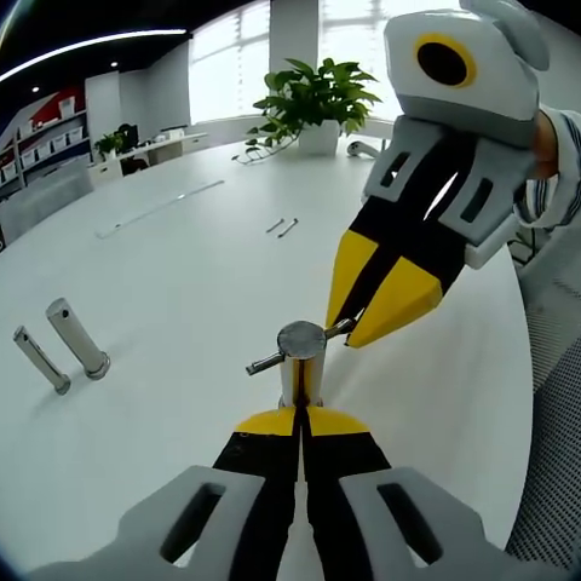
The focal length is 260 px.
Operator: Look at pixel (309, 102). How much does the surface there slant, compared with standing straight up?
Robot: 28 degrees.
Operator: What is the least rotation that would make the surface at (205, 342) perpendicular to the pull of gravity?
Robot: 0 degrees.
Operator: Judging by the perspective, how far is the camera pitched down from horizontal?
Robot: 40 degrees.
